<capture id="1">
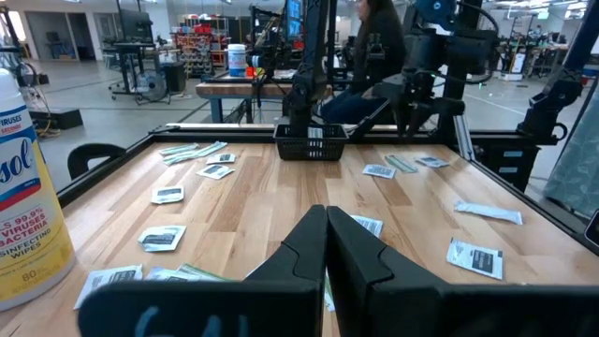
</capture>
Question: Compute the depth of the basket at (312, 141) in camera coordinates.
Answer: 63.0 centimetres

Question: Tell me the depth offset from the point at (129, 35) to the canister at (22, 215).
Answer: -330.0 centimetres

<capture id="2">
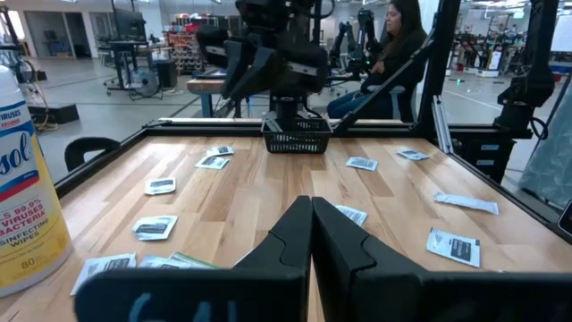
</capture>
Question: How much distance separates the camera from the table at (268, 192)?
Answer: 48.6 centimetres

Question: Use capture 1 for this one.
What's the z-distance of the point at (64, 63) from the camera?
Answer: 502.0 centimetres

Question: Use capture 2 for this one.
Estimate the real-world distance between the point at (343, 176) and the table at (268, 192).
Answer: 15.1 centimetres

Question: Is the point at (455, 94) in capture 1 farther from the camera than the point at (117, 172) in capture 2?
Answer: Yes

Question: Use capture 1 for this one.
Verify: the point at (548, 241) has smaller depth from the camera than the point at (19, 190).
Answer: No

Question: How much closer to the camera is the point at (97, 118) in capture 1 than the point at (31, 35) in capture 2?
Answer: 113.9 centimetres

